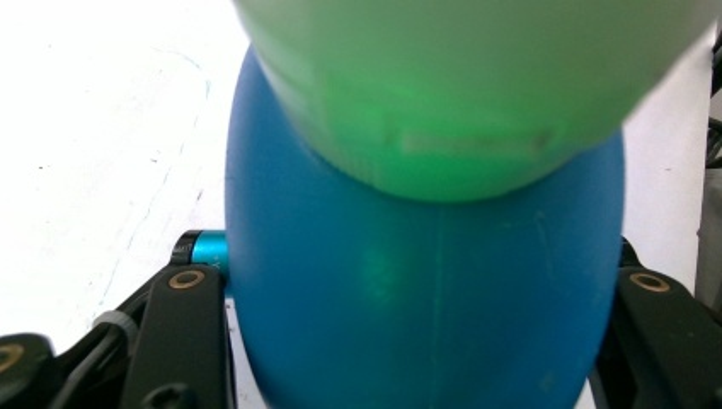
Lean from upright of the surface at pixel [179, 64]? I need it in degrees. 90
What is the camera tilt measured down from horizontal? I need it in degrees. 72
